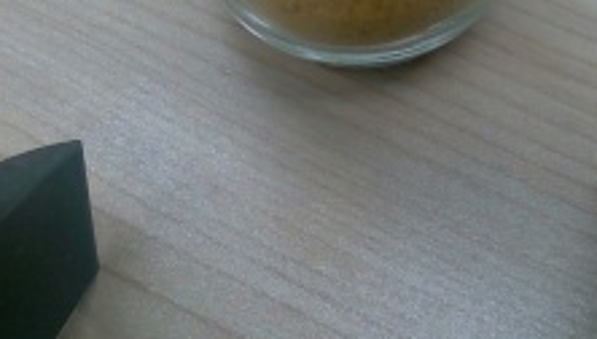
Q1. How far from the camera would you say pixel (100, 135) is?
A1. 4.3 in.

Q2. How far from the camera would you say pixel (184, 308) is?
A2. 3.8 in.

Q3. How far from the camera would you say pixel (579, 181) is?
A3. 4.0 in.

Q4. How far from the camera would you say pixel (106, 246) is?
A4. 4.0 in.

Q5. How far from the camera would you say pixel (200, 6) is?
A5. 4.7 in.

